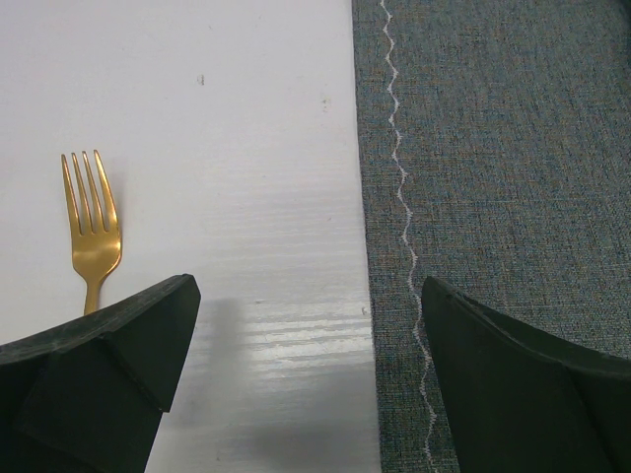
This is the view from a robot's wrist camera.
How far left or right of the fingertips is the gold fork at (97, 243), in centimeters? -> 11.0 cm left, more or less.
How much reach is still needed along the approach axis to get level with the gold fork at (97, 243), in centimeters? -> Approx. 3.9 cm.
